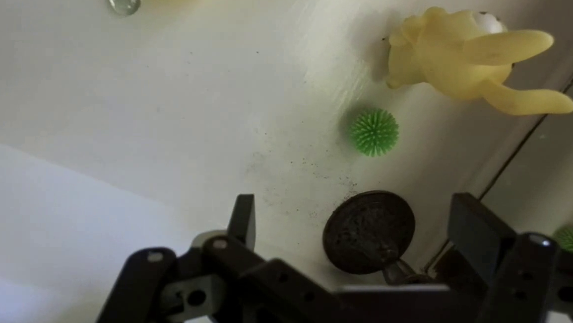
Operator: what is distance between the point at (273, 159) and the point at (509, 70)
Answer in metres. Number only.
Robot: 0.182
Operator: Where along the depth axis is the point at (237, 193), counting from the camera? Answer in metres. Number only.
Robot: 0.322
Operator: Between the point at (535, 117) and the point at (376, 146), which is at greater depth?
Robot: point at (535, 117)
Operator: Report the depth value at the point at (273, 159). Answer in metres. Number only.
Robot: 0.316
